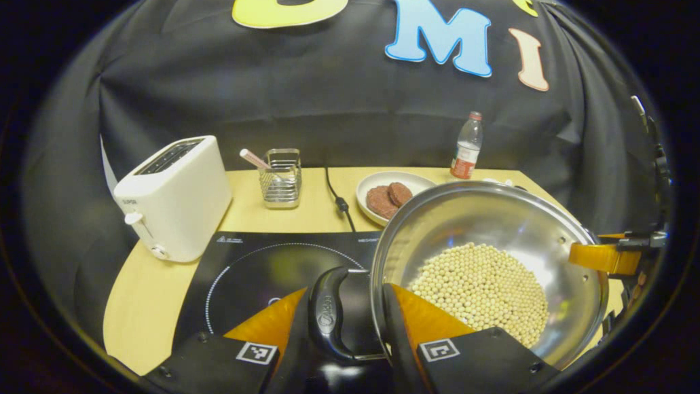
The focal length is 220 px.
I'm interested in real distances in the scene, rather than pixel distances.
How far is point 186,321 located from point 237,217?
298 millimetres

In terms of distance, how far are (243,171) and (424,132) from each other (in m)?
0.57

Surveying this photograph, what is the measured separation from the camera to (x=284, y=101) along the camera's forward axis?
497 millimetres

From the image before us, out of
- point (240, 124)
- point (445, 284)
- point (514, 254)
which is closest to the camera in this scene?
point (445, 284)

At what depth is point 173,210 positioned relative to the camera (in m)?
0.25

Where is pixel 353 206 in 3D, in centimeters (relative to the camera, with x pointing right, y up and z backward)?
(0.8, -2.3, -48.3)

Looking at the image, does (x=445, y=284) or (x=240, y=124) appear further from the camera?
(x=240, y=124)

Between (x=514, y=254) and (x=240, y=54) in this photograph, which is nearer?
(x=514, y=254)

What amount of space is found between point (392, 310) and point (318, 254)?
188mm

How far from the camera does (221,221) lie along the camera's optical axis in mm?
410

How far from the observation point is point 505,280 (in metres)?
0.18

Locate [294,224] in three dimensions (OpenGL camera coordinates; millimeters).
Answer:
(-111, -63, -421)

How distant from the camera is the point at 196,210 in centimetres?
31.0

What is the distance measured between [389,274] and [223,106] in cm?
58.2

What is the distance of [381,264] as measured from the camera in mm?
151

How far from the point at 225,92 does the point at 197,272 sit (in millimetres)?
490

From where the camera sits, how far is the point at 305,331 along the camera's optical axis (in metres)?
0.09

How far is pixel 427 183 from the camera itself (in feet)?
1.73

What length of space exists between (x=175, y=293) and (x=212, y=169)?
10.96 inches

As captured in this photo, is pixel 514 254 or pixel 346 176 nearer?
pixel 514 254

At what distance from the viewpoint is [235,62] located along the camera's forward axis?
1.286ft

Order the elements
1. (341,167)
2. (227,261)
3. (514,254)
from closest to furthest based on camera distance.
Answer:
(514,254)
(227,261)
(341,167)

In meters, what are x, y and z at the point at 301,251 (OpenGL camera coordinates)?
(-0.065, -0.083, -0.282)
